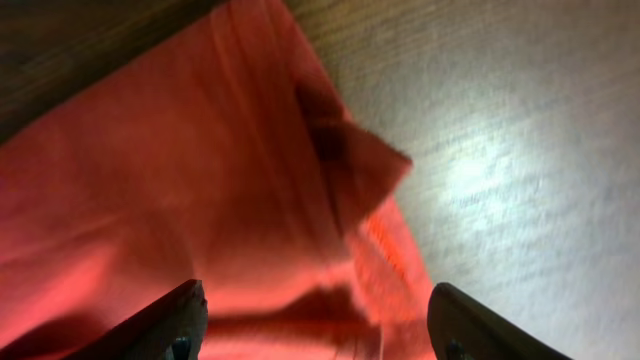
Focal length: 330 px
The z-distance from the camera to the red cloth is 10.0 cm.
